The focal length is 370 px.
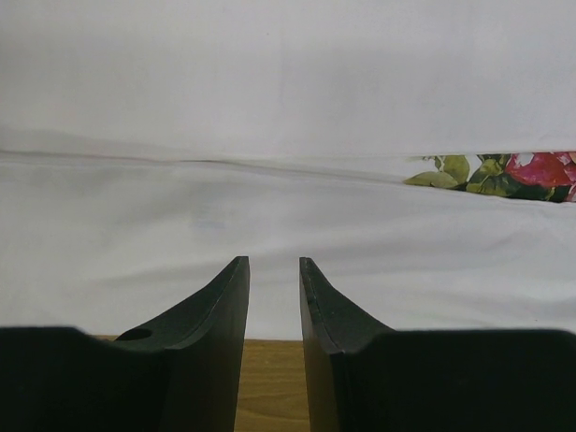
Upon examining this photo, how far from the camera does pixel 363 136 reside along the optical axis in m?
0.20

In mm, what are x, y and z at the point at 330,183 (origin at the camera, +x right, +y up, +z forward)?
(23, 18, 203)

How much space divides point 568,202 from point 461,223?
0.06m

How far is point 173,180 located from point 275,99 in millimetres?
69

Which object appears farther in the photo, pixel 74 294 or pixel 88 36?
pixel 74 294

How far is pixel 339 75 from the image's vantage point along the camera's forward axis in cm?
18.6

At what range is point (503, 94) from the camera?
0.19 m

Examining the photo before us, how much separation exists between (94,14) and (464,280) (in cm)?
24.5

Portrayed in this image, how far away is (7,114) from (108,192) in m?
0.06

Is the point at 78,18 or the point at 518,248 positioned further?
the point at 518,248

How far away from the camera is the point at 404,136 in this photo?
0.644ft

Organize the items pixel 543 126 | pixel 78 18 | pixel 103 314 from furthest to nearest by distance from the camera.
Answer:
pixel 103 314, pixel 543 126, pixel 78 18

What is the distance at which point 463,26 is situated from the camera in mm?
182

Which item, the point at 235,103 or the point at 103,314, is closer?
the point at 235,103

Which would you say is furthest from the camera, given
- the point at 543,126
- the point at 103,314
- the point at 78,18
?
the point at 103,314

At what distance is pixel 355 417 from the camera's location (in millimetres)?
46

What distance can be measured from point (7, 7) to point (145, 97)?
71 millimetres

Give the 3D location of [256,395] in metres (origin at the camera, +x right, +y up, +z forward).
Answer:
(-0.021, -0.120, 0.242)

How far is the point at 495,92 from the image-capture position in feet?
0.63

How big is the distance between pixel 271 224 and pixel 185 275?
59 millimetres

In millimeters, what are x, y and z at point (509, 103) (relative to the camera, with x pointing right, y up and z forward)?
(118, 60, 194)

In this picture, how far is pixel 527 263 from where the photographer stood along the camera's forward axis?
220 mm

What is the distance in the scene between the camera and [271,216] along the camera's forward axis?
206mm
